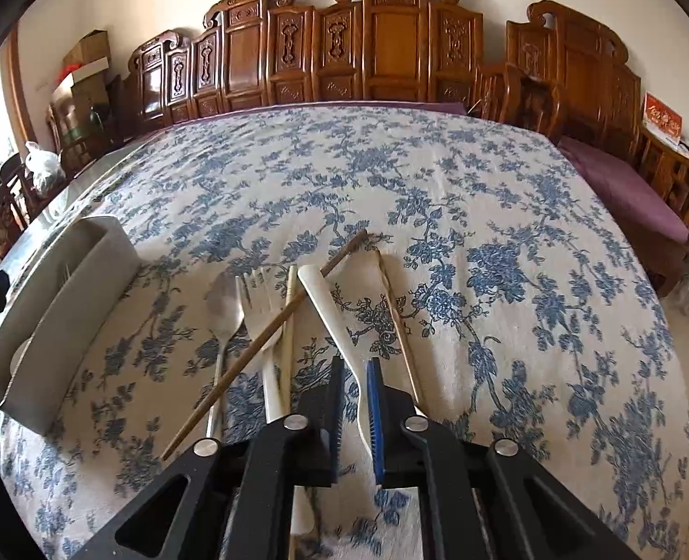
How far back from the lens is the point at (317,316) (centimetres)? about 18.0 cm
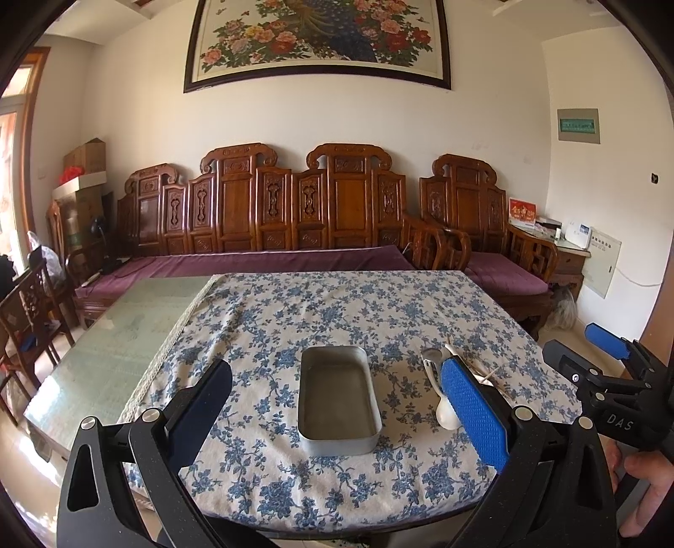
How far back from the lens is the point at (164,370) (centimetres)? about 46.6 cm
